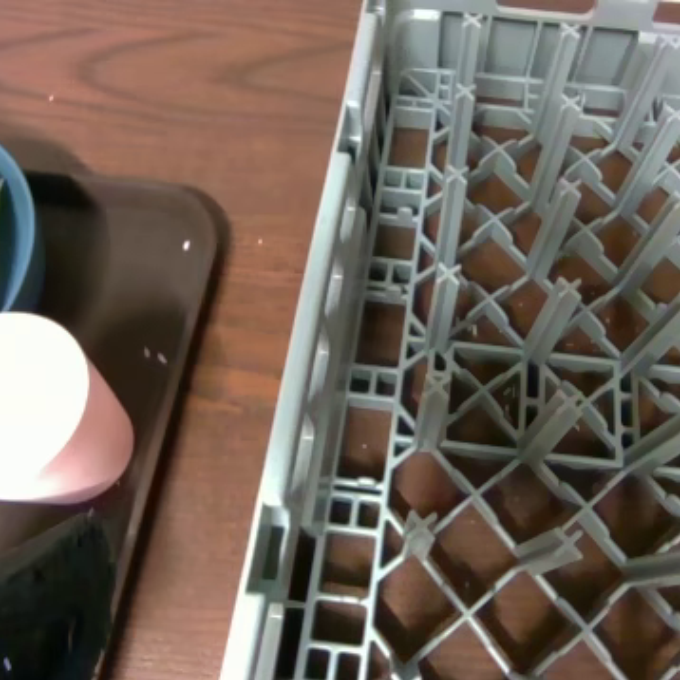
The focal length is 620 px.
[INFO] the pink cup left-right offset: Left by 15.7 cm
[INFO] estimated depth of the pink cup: 23.9 cm
